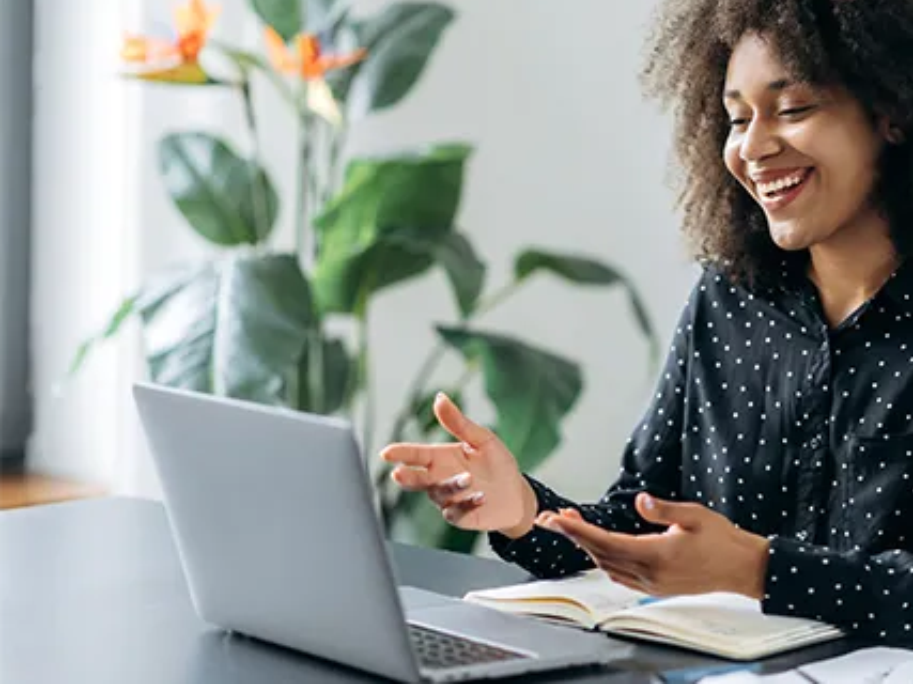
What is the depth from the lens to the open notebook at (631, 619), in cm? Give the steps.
Edges: (464, 597), (842, 635)
Real span parallel to the image plane ~ 29.1 cm
Span in the image = sqrt((842 - 464)**2 + (635 - 597)**2) = 380 px
Focal length ~ 1820 px
Distance = focal length * real span / span in the image = 1820 * 29.1 / 380 = 139.4 cm
